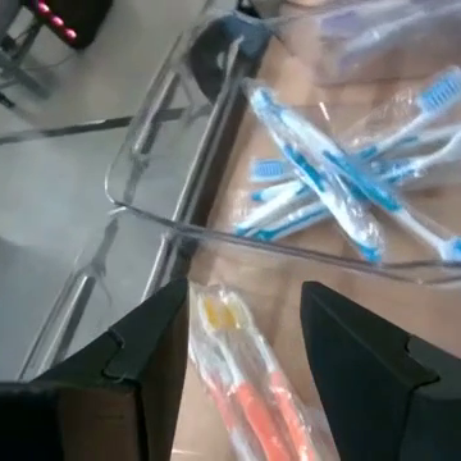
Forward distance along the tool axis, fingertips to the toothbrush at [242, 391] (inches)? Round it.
5 inches.

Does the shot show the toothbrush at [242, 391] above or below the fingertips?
Below.

